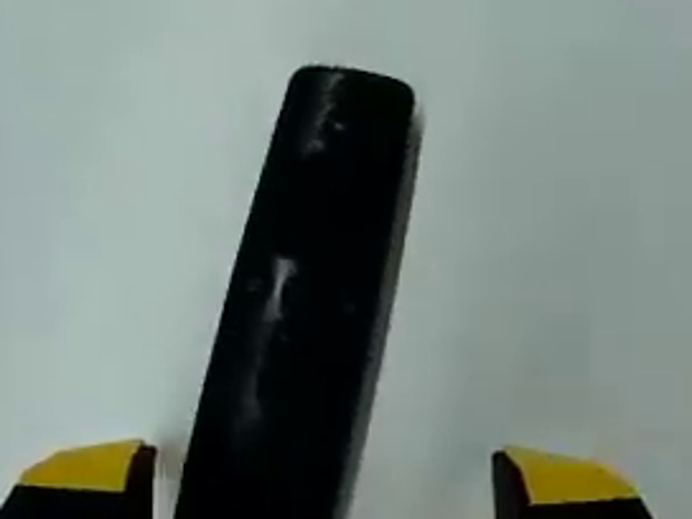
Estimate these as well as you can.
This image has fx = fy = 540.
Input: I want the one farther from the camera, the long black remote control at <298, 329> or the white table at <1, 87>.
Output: The farther one is the white table.
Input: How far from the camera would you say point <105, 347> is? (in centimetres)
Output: Somewhere near 13.9 centimetres.
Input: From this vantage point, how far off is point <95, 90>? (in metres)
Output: Maybe 0.160 metres.
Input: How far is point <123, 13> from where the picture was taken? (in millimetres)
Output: Approximately 168 millimetres.
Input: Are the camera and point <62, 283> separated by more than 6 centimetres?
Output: yes
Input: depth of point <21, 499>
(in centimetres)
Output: Close to 7.6 centimetres.
